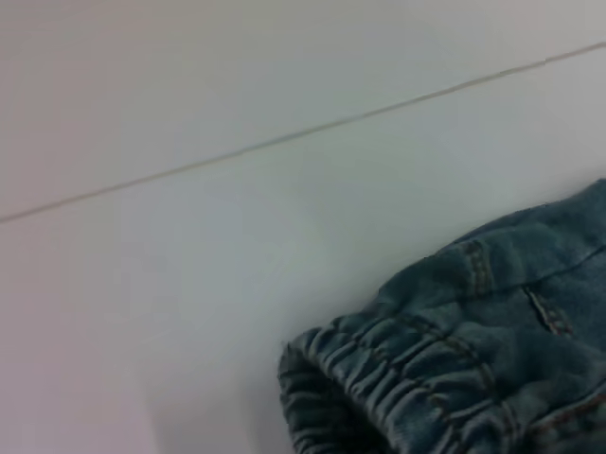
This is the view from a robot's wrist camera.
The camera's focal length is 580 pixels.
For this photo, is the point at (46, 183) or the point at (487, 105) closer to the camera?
The point at (46, 183)
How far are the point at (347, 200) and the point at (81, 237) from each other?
13.8 centimetres
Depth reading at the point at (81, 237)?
28.9 centimetres
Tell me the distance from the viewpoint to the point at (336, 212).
30.6 centimetres
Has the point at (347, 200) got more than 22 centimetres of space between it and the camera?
Yep
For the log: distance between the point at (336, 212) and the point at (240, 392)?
11.1 centimetres
